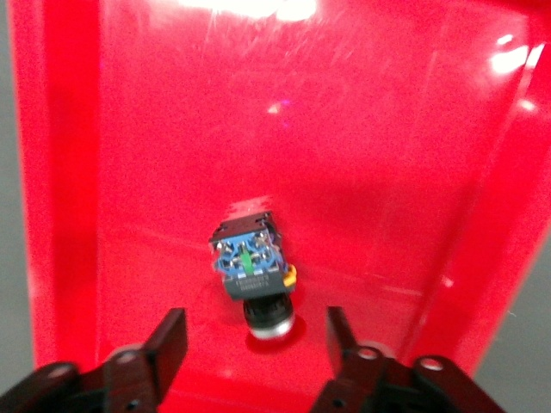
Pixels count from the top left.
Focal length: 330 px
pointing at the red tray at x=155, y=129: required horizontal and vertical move Shift 6 cm to the left and 11 cm up.
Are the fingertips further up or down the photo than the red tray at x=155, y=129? The fingertips are further down in the photo.
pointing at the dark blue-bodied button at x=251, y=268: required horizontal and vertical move Shift 0 cm to the left and 3 cm up.
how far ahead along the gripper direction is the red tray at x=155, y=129 3 cm forward.
